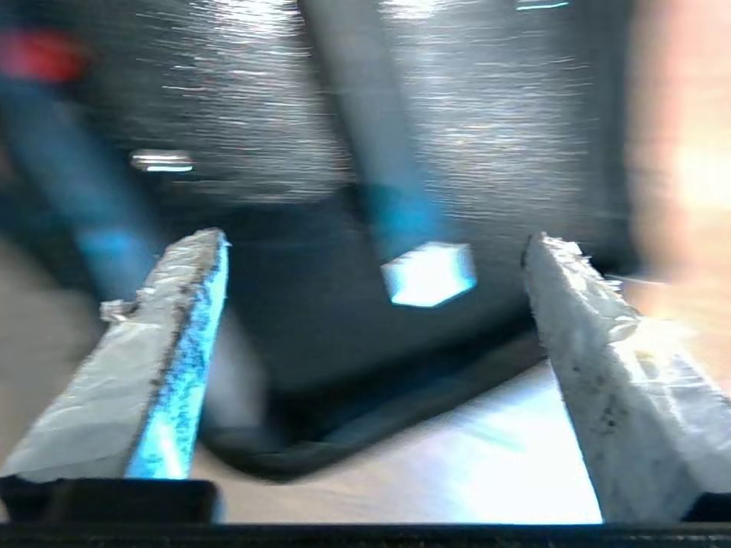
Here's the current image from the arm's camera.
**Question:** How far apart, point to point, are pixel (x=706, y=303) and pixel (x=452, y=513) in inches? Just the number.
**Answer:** 13.1

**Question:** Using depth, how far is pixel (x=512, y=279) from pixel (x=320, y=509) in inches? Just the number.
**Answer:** 12.9

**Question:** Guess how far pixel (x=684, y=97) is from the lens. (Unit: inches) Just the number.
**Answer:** 16.0

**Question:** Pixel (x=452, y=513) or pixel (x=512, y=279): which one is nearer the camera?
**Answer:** pixel (x=512, y=279)

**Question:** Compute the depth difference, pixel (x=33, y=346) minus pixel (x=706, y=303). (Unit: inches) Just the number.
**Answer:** -7.6

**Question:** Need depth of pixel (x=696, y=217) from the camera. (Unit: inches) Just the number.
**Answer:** 18.2

